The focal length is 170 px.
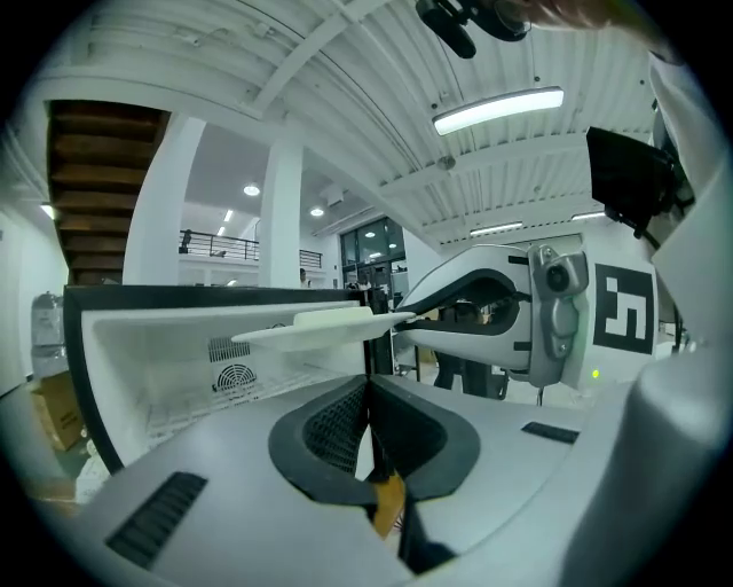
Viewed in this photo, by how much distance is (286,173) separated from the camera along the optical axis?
5.734 feet

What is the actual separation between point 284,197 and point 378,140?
2129mm

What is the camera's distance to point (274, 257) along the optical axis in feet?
5.115

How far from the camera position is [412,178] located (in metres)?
3.229

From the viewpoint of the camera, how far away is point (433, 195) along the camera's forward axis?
412.7 centimetres

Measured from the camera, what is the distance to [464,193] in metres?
3.911

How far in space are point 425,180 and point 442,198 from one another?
4.733 ft

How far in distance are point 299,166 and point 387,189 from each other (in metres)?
2.271

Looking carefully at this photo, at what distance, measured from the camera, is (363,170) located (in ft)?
10.187

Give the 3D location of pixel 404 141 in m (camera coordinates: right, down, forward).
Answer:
(0.641, -2.725, 2.494)

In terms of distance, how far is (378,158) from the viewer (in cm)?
292.6

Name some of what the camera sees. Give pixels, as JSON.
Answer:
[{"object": "plate", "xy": [315, 329]}]

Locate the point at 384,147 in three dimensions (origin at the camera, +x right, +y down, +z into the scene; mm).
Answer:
(278, -2701, 2645)

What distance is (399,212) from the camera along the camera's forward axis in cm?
439.3
